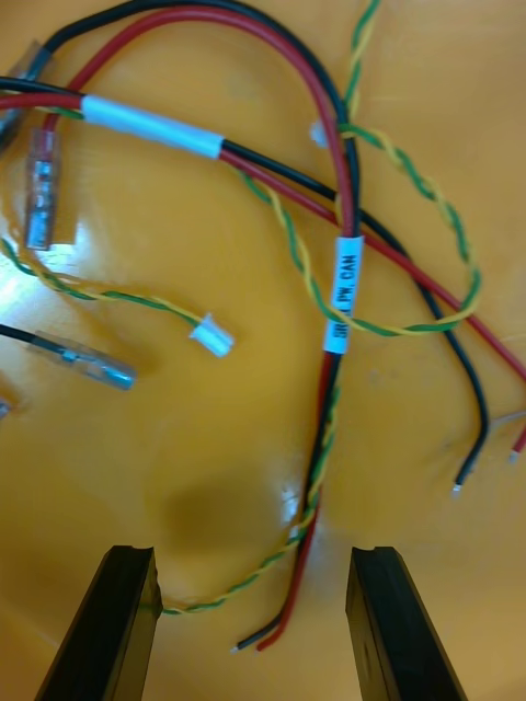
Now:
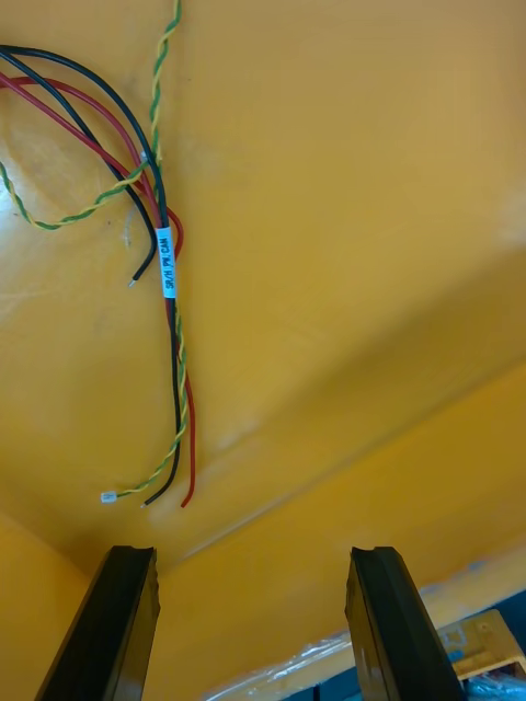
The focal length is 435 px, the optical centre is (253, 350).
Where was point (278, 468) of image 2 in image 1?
out of view
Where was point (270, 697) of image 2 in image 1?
out of view
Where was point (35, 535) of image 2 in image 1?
out of view
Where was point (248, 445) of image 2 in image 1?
out of view
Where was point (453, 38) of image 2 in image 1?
out of view
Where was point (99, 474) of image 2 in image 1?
out of view
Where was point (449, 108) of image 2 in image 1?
out of view
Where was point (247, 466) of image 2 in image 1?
out of view
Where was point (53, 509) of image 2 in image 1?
out of view
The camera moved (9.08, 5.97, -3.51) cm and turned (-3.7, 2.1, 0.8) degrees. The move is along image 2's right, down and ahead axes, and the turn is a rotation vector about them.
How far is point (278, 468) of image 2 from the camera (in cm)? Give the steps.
In image 1: out of view, so can't triangulate
Estimated depth: about 18.5 cm
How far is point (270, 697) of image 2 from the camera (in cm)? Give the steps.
In image 1: out of view, so can't triangulate
Estimated depth: about 14.2 cm
